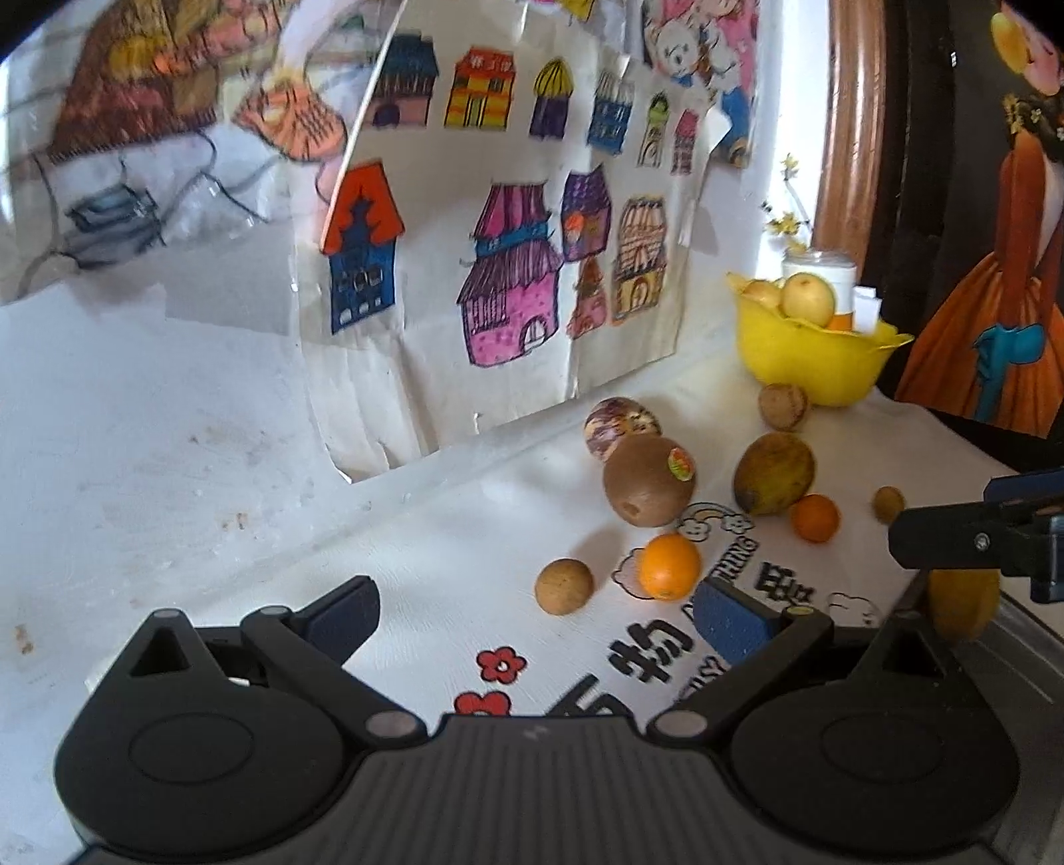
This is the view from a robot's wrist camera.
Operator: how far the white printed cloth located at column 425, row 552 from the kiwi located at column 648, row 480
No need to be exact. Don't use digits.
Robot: Thirteen centimetres
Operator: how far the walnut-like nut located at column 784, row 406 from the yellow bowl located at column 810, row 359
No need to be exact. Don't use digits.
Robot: Seven centimetres
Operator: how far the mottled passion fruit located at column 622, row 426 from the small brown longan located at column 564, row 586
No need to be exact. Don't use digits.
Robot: Fourteen centimetres
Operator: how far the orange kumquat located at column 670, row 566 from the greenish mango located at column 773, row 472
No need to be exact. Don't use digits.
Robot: Eleven centimetres
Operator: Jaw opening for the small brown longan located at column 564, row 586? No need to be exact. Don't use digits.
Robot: Three centimetres
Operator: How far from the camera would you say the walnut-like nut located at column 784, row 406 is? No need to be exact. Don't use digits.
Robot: Forty centimetres
